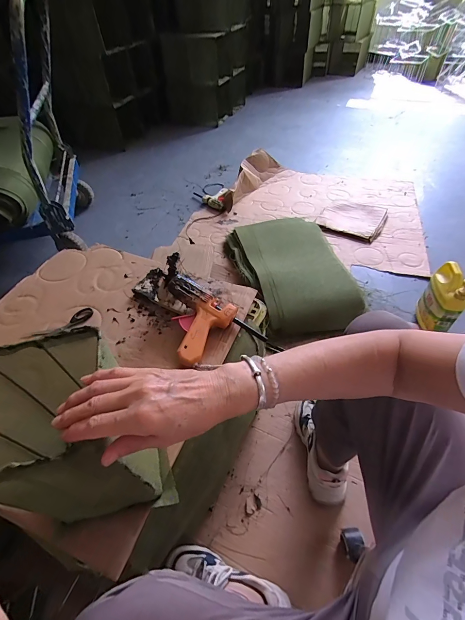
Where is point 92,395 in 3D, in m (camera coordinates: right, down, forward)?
(-0.127, 0.078, 0.280)

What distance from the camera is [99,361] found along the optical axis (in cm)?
33.3

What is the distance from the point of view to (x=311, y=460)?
2.365 feet

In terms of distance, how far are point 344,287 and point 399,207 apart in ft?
2.309

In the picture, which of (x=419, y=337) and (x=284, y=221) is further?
(x=284, y=221)

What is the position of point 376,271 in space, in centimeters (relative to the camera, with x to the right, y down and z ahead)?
(57.4, -15.4, 122.8)

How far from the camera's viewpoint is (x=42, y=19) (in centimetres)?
122.0

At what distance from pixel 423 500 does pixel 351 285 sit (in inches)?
31.96

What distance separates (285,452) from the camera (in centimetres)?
80.1

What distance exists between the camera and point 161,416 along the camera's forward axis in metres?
0.266

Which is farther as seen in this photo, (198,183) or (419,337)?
(198,183)

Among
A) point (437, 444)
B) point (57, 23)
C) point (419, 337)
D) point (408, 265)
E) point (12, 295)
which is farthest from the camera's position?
point (57, 23)

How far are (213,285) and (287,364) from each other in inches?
17.61

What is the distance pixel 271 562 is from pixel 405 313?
85.9cm

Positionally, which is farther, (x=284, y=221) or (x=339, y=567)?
(x=284, y=221)

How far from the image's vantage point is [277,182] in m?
1.750

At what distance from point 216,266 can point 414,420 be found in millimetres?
969

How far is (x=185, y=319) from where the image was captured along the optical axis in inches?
25.03

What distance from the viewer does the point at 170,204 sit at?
1.661 m

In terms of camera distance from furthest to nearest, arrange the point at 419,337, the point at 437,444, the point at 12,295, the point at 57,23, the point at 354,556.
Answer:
the point at 57,23 > the point at 12,295 > the point at 354,556 > the point at 437,444 > the point at 419,337

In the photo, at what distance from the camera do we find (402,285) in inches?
46.27

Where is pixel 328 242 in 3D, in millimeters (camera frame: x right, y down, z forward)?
(415, -290, 1326)

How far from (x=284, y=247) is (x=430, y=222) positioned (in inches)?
29.44
